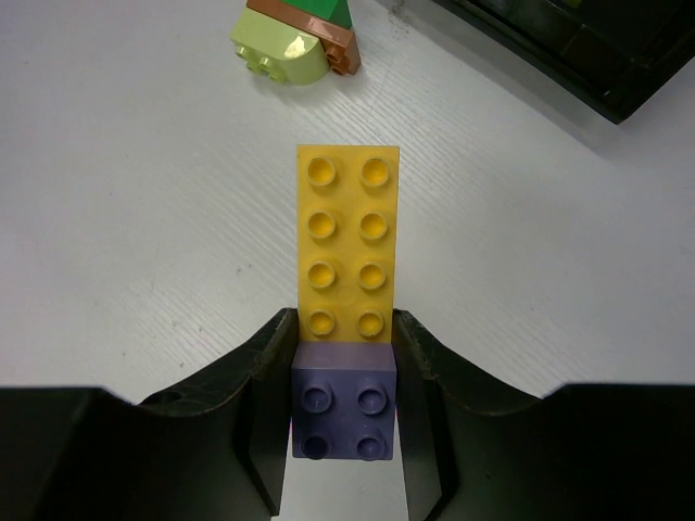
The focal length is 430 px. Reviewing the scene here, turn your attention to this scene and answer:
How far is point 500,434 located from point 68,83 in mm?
337

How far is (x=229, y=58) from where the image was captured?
26.4 centimetres

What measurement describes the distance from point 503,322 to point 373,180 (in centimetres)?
14.1

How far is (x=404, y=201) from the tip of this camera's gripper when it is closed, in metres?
0.11

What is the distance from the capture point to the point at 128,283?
0.27 m

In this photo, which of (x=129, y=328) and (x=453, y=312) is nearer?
(x=453, y=312)

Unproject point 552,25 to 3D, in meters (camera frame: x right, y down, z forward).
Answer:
(0.097, -0.109, 0.197)

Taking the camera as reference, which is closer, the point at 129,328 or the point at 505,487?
the point at 505,487

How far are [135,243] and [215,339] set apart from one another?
0.263 ft

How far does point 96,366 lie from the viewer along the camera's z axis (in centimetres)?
26.9

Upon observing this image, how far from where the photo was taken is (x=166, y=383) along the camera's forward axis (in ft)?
0.85

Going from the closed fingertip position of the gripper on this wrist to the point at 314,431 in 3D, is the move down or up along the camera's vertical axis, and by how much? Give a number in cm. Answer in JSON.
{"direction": "down", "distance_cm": 3.0}

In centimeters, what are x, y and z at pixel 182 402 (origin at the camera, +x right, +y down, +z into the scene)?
(-2.7, 2.4, 7.1)

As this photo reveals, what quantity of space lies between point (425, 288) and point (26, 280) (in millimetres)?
258

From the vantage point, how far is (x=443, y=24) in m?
0.24

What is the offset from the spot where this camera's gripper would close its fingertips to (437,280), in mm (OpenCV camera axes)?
(52, -9, 90)

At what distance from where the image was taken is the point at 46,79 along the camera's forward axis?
0.931 feet

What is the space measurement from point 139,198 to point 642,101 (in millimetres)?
278

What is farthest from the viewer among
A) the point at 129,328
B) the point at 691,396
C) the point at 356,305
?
the point at 129,328

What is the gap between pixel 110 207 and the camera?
0.893ft

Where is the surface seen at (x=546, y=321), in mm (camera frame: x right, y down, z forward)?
(109, 34, 229)

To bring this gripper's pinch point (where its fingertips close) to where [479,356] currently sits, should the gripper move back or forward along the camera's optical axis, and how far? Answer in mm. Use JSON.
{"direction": "forward", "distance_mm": 85}

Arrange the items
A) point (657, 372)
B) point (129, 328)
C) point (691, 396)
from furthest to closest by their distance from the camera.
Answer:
point (129, 328) > point (657, 372) > point (691, 396)

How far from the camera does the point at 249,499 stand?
7.7 cm

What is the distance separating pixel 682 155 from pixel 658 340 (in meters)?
0.10

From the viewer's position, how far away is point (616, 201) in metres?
0.23

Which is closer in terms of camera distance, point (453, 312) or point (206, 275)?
point (453, 312)
